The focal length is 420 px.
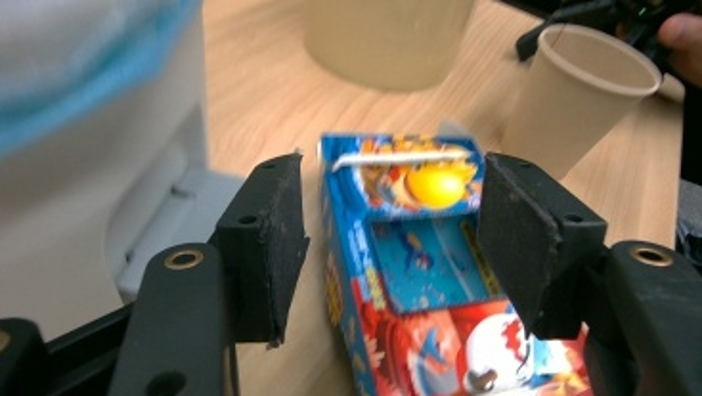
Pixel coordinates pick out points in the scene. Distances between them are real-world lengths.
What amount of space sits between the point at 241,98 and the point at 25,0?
9.10 inches

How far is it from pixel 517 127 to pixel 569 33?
70 mm

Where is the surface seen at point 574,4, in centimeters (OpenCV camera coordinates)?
(20.9, -18.1, 37.8)

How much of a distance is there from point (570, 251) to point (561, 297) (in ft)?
0.034

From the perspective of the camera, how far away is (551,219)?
3.09 inches

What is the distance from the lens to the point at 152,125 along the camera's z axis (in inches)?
5.39

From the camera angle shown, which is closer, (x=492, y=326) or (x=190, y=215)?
(x=492, y=326)

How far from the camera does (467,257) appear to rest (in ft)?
0.639

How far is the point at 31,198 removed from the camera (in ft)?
0.327

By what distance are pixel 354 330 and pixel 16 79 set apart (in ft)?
0.421

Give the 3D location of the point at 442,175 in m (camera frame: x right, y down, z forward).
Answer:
(0.047, -0.012, 0.210)

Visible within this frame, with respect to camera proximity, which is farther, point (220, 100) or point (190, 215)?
point (220, 100)

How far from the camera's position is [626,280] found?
0.212ft

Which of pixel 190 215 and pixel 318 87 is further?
pixel 318 87

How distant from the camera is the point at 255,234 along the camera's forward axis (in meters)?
0.076

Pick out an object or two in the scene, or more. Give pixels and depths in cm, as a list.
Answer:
- carton (429, 286): 18.3 cm

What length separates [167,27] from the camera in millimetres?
105

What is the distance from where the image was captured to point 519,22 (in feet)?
1.628
